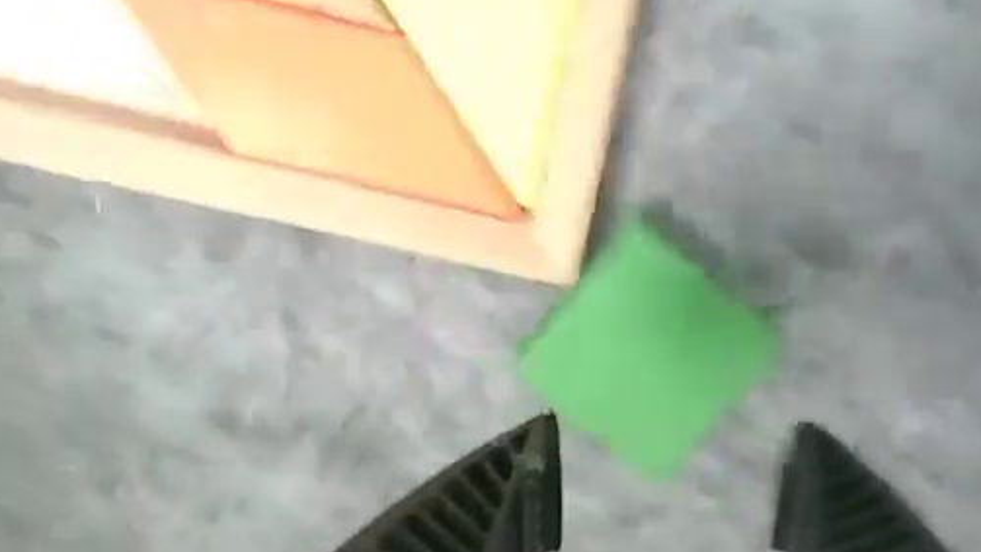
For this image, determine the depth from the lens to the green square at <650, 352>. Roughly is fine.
16 centimeters

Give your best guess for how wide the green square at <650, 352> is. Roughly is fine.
4 centimeters

